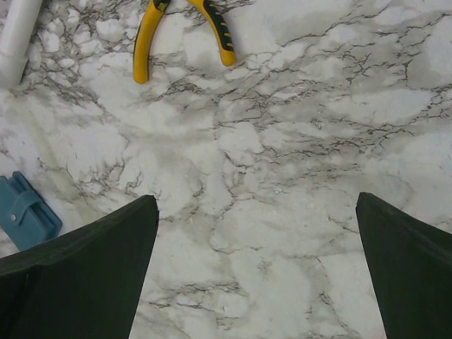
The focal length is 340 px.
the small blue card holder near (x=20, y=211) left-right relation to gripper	left
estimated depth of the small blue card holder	42.0 cm
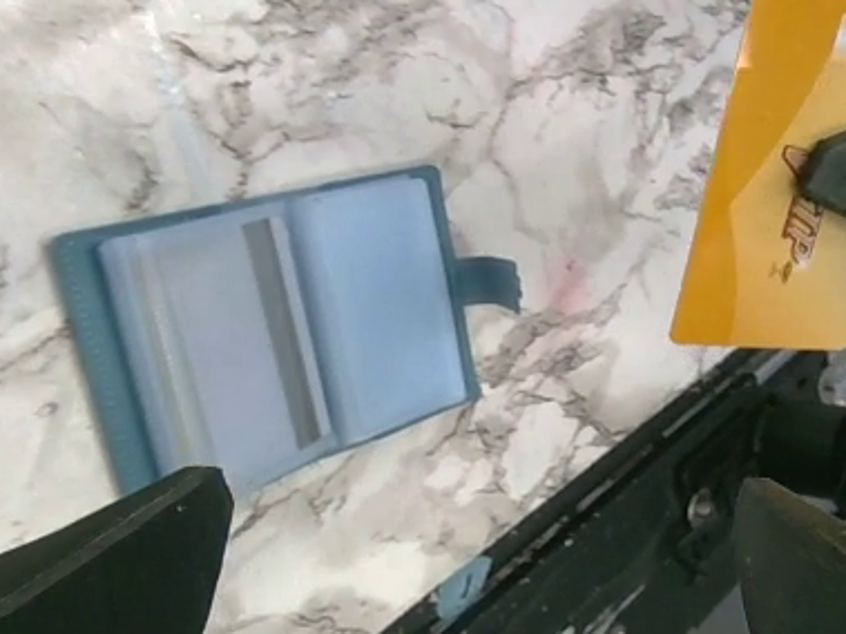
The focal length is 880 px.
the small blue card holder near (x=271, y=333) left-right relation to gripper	left
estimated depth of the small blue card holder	31.4 cm
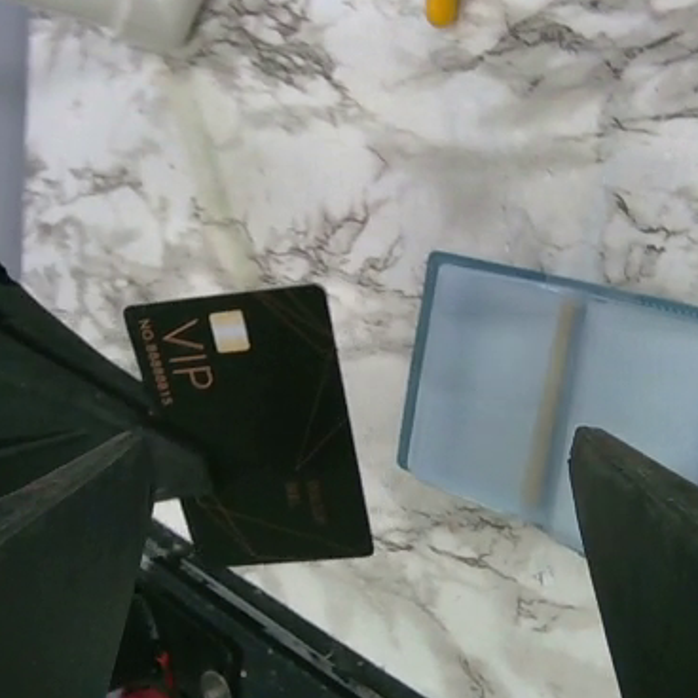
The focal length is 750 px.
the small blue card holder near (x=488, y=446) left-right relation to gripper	right
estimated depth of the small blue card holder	30.8 cm
